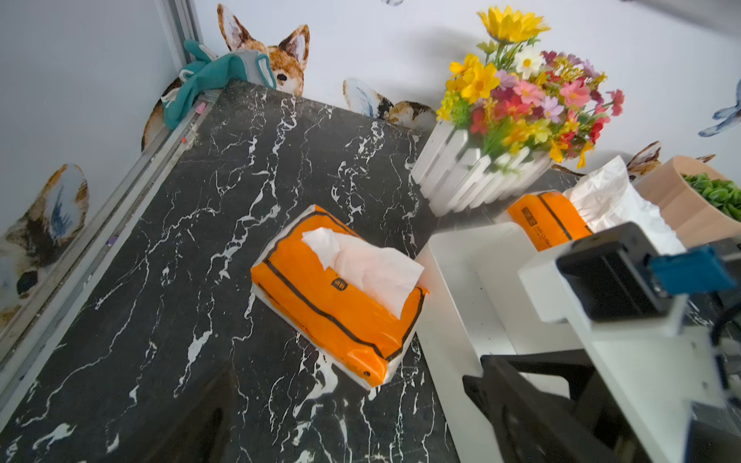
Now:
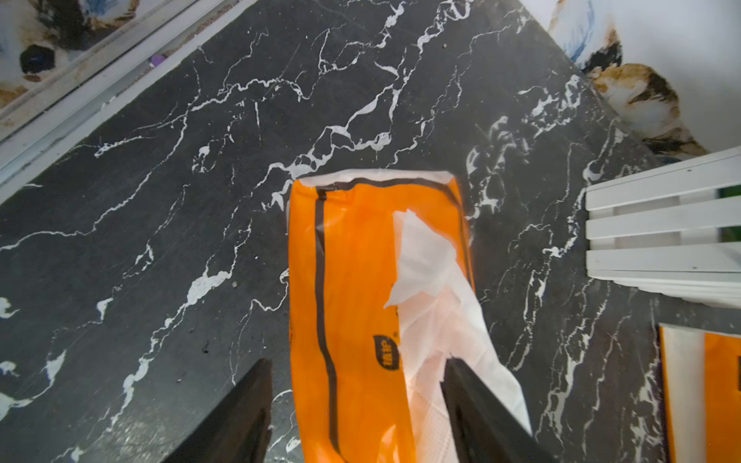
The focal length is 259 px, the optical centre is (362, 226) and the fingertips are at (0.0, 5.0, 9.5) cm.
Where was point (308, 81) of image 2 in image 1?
[215, 202]
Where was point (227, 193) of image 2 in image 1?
[190, 286]
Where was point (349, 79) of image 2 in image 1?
[240, 189]
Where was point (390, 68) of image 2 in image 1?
[262, 172]
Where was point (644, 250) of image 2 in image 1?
[444, 188]
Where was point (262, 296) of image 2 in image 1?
[237, 332]
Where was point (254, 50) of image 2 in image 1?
[175, 203]
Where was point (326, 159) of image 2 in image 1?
[245, 237]
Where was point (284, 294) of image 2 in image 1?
[251, 324]
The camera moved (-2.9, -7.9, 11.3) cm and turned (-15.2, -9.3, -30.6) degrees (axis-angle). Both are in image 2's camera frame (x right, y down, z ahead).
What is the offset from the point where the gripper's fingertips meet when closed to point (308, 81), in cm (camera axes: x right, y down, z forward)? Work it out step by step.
Match in image 1: (215, 202)
Lens distortion: small
Corrected for the turn = (215, 202) rotated by (15.2, 9.3, 30.6) degrees = (304, 72)
Parallax in y = 72 - 81 = -9 px, too small to triangulate
Depth ≈ 20.3 cm
Right of the camera ≈ -4.2 cm
Down from the camera ≈ -10.7 cm
Offset = (right, down, depth) - fingertips = (-4.2, -10.7, 20.3) - (0.0, 5.0, 9.5) = (-4.2, -15.7, 10.8) cm
If I closed now, would that point be between the fingertips? no
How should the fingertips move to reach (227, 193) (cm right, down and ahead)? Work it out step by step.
Match in image 1: (190, 286)
Lens distortion: small, but non-square pixels can throw off triangulation
Depth ≈ 17.5 cm
Right of the camera = (x - centre x) × depth / focal length = (227 - 362) × 17.5 / 259 = -9.1 cm
Down from the camera = (y - centre y) × depth / focal length = (193 - 226) × 17.5 / 259 = -2.2 cm
Offset = (right, down, depth) - fingertips = (-9.1, -2.2, 17.5) - (0.0, 5.0, 9.5) = (-9.1, -7.2, 8.0) cm
If I closed now, would that point be between the fingertips? no
